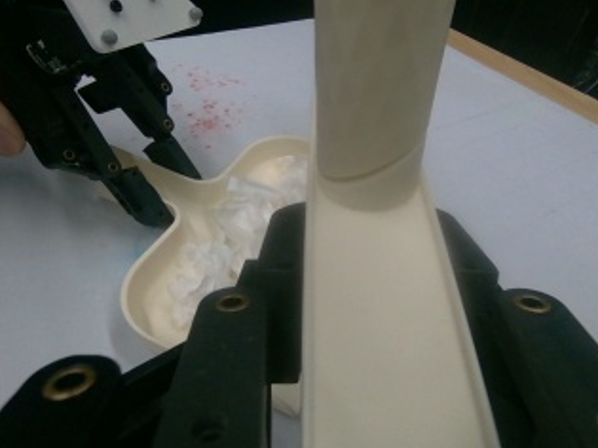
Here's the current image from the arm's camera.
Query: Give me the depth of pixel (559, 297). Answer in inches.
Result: The depth is 9.0 inches.
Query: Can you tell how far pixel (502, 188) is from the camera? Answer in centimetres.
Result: 29.7 centimetres, roughly.
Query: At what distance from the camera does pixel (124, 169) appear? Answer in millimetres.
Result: Around 230 millimetres.
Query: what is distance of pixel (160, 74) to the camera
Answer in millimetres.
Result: Its depth is about 252 millimetres.
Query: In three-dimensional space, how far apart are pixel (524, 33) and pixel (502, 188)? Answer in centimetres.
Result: Roughly 134.0 centimetres in a straight line.
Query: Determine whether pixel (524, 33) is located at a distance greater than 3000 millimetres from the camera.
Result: No
